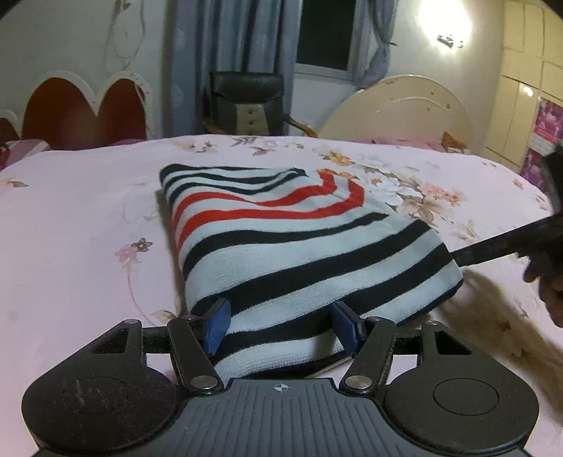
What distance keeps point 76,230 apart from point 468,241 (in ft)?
1.818

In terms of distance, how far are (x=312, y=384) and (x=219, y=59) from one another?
5.505 ft

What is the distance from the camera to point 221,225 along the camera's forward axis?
204mm

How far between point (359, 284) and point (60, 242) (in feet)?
1.062

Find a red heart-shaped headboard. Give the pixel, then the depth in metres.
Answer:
(81, 113), 1.136 metres

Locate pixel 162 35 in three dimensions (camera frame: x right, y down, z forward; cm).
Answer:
(-74.4, -128.8, 109.0)

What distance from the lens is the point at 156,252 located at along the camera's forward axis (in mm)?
250

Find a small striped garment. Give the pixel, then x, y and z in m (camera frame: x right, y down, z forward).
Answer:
(282, 246), at (-0.001, 0.001, 0.196)

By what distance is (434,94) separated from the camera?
5.845 feet

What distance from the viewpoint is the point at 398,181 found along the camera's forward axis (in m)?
0.491

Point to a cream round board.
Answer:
[398, 109]

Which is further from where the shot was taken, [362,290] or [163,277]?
[163,277]

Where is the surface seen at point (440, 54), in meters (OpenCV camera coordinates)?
(1.402, -1.708, 1.564)

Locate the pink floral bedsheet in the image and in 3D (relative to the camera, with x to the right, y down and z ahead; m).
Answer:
[77, 225], at (-0.258, -0.025, 0.256)

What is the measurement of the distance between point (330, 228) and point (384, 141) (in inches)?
79.54

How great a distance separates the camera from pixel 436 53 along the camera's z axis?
5.089ft

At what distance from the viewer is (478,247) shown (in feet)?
0.698

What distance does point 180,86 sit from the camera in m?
1.279

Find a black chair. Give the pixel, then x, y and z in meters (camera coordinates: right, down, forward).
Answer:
(246, 102), at (-0.209, -0.816, 1.336)

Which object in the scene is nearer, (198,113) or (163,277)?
(163,277)

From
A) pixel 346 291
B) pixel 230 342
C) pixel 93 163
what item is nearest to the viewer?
pixel 230 342

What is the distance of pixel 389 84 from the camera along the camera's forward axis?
166.9 cm
